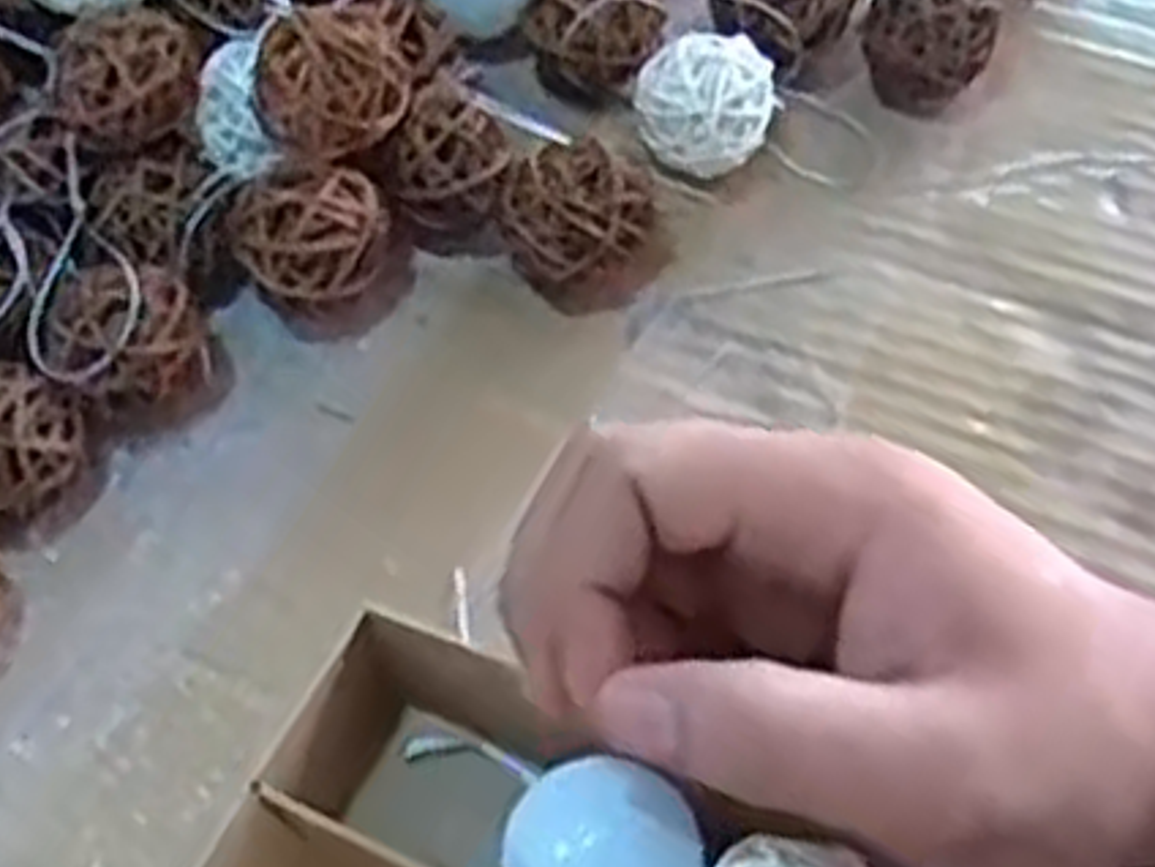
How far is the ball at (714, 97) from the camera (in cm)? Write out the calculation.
Opposite edges: (705, 32), (705, 181)
True size ≈ 4.0 cm
Size in the image = 181 - 32 = 149 px
Focal length ≈ 1760 px
Distance = focal length × true size / size in the image = 1760 × 4.0 / 149 = 47.2 cm
